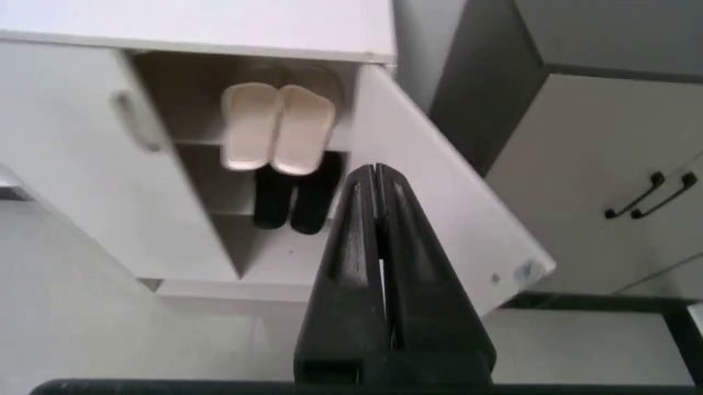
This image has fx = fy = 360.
point (316, 250) depth from viewpoint: 103.8 cm
3D dist point (185, 123) to point (316, 250): 54.3 cm
point (185, 123) camera distance: 61.2 cm
range to point (227, 119): 61.4 cm
